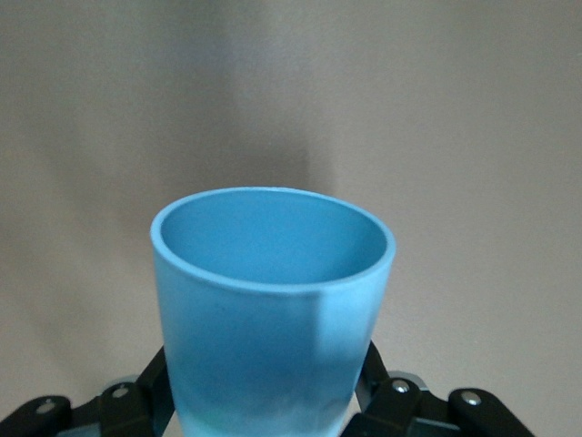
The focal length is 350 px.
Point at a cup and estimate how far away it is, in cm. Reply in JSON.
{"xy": [271, 275], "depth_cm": 15.5}
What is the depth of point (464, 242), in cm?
20.7
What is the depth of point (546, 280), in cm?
21.5
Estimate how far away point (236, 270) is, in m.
0.149
